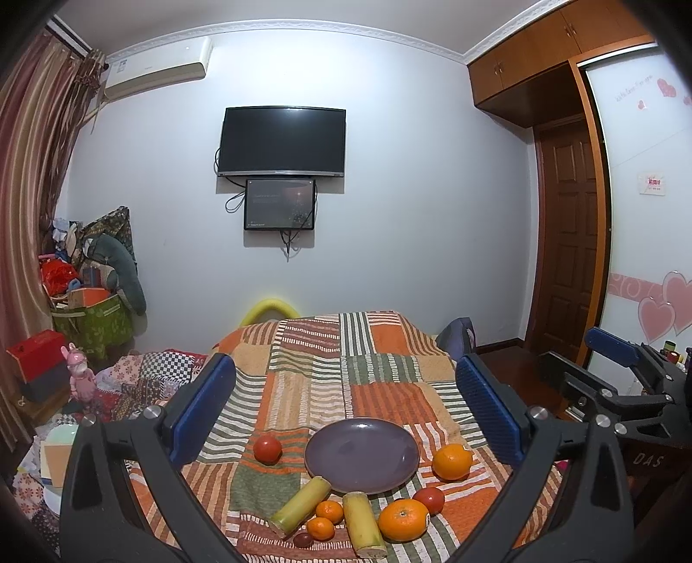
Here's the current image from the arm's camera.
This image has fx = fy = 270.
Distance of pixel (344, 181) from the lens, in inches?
59.1 inches
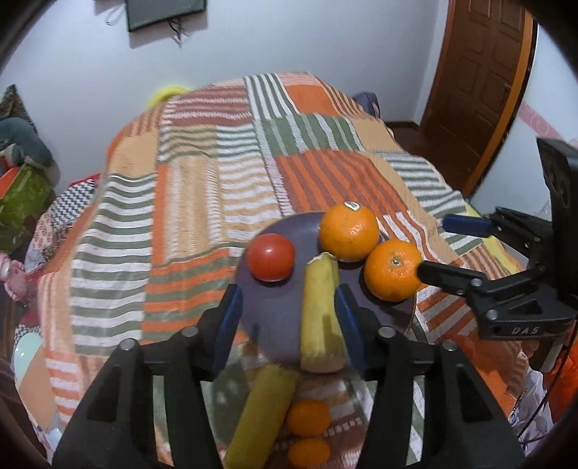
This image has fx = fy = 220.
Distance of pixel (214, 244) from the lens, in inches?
9.8 inches
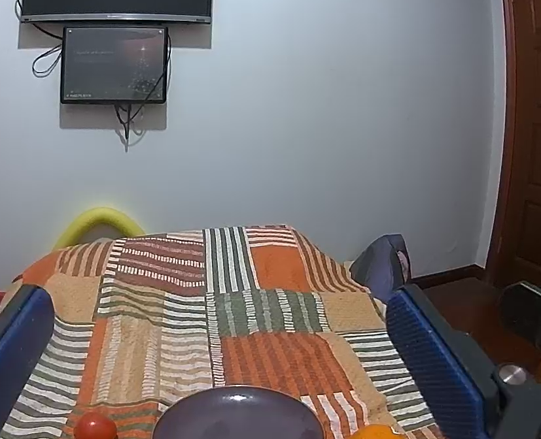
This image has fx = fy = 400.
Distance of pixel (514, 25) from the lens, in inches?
70.4 inches
